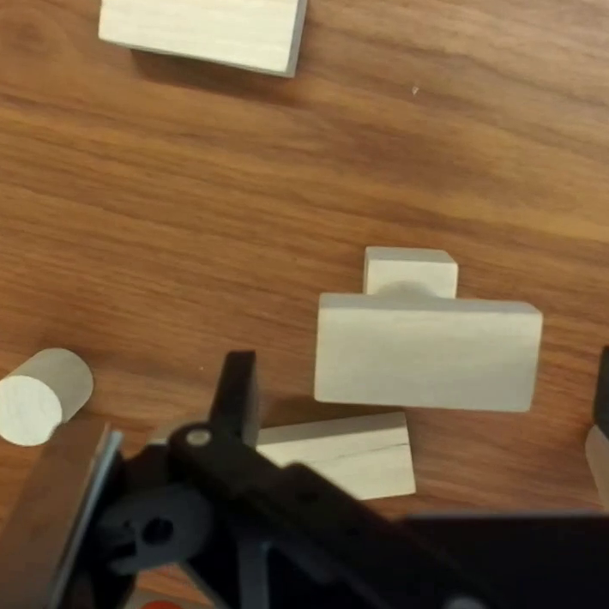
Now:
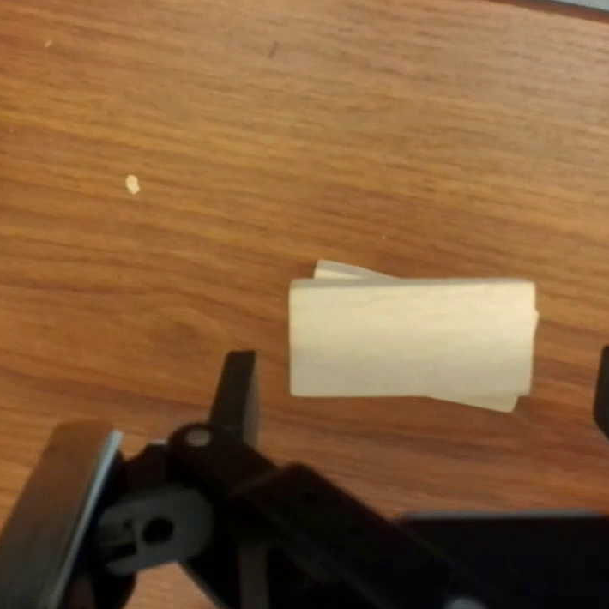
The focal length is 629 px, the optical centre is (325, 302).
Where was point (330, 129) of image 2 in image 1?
out of view
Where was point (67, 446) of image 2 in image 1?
on the gripper
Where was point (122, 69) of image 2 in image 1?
out of view
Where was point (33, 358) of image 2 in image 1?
out of view
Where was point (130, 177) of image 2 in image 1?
out of view
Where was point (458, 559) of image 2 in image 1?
on the gripper
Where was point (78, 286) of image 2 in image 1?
out of view
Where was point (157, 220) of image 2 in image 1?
out of view
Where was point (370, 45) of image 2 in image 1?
out of view
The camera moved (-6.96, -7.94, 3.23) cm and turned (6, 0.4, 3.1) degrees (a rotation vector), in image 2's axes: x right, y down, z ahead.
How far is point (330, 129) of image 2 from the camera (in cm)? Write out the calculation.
Same point in image 1: out of view, so can't triangulate
Depth ≈ 19.7 cm
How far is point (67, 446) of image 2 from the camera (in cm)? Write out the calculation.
Same point in image 1: it moves with the camera, so can't triangulate
Depth ≈ 10.6 cm
